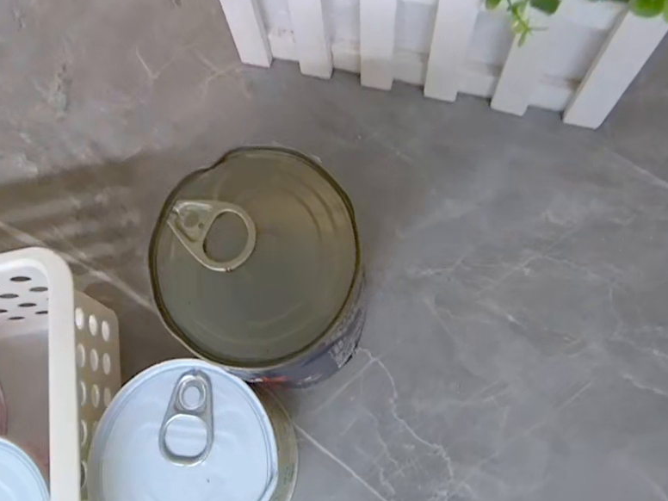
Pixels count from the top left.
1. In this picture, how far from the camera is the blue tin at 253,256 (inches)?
7.8
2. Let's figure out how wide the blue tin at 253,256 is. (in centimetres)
7.4
